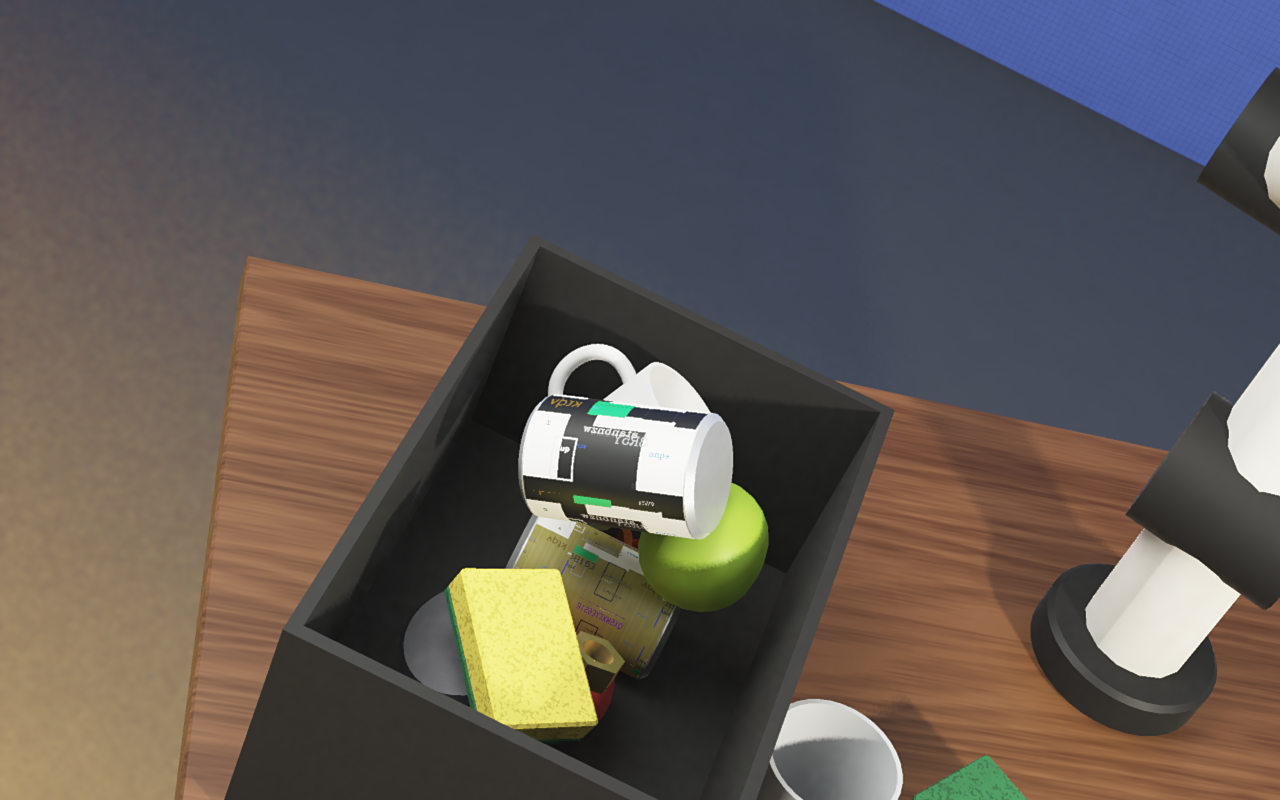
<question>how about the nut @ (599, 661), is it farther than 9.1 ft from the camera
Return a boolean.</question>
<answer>False</answer>
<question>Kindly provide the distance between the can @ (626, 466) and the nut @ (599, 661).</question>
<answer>Roughly 0.4 ft.</answer>
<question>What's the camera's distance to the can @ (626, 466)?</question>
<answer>Roughly 4.0 ft.</answer>
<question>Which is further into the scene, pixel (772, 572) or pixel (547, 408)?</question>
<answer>Pixel (772, 572).</answer>
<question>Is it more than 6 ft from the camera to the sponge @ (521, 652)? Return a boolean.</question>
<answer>False</answer>
